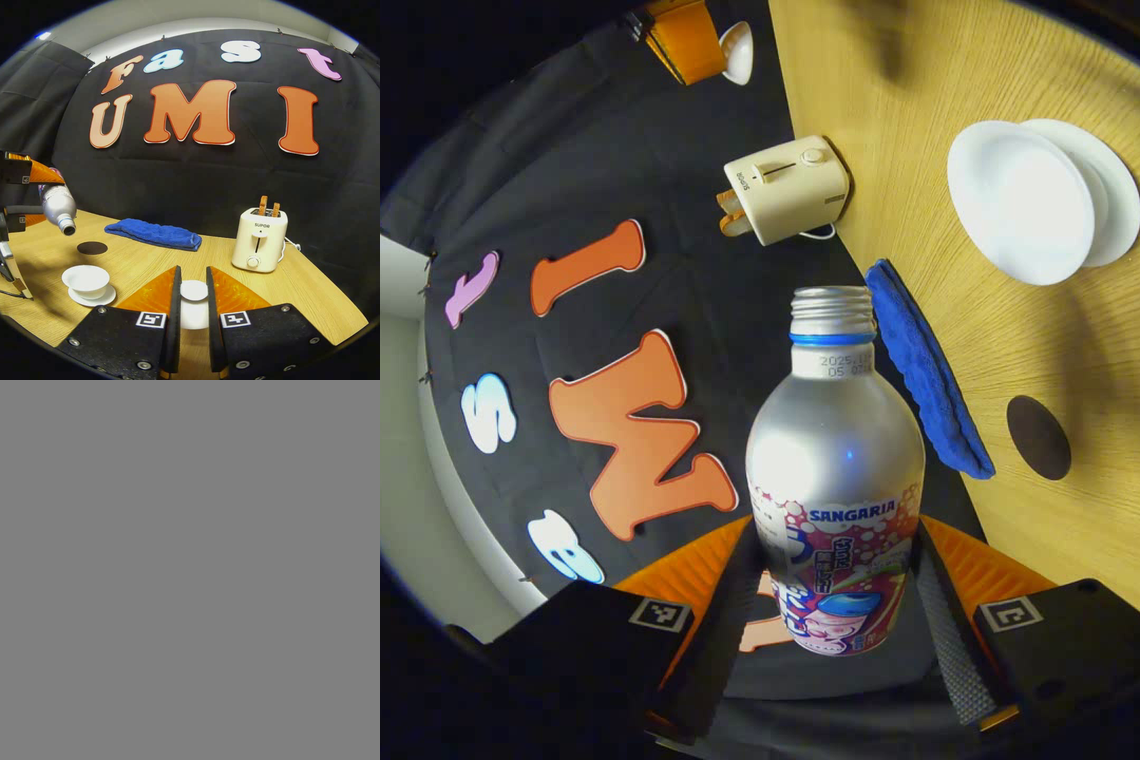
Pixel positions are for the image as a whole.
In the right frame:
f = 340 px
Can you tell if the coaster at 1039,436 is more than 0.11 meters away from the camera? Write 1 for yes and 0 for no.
1
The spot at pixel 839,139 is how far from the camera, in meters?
0.34
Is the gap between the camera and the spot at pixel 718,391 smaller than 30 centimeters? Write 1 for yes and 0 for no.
0
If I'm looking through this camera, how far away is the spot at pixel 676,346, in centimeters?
59
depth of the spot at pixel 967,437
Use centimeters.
34
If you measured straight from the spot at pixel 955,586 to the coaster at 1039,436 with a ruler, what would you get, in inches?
9
